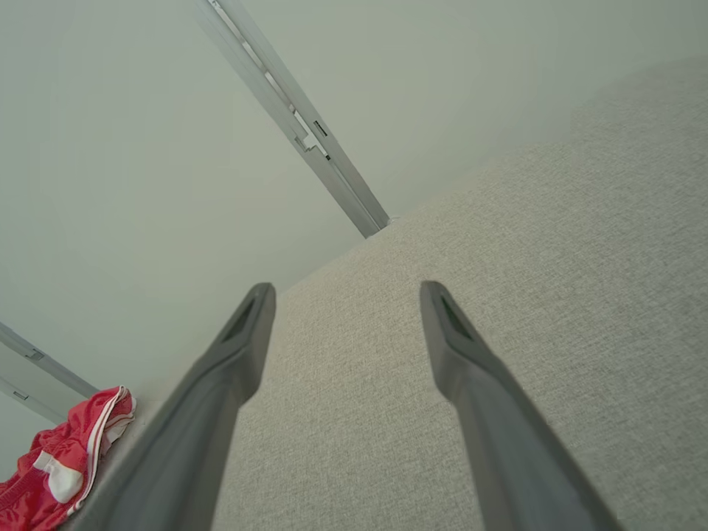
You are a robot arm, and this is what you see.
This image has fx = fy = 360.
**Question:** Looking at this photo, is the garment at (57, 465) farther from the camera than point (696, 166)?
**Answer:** yes

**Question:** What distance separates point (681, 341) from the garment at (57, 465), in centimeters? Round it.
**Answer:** Roughly 60 cm in a straight line.

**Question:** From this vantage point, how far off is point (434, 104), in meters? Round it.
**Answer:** Around 0.56 m.

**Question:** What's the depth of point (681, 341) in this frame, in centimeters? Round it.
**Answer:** Somewhere near 19 cm.

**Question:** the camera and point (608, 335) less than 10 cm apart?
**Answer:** no

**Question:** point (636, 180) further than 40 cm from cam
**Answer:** no

